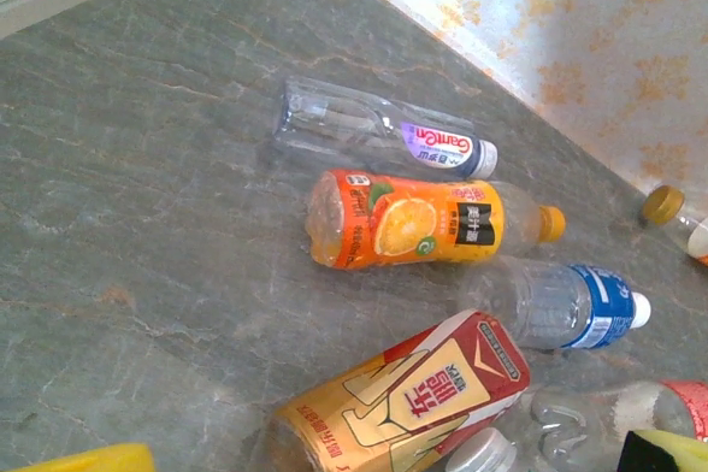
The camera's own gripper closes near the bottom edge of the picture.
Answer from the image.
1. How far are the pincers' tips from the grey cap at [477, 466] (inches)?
~7.2 inches
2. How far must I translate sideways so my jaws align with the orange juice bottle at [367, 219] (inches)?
Left 0.4 inches
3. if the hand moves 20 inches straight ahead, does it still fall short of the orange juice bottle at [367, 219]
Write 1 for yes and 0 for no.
0
